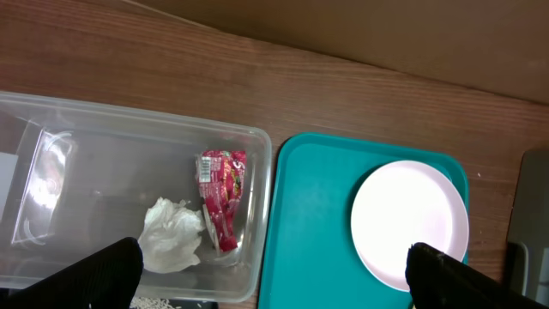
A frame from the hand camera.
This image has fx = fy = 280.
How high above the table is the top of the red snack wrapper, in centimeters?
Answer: about 4.7 centimetres
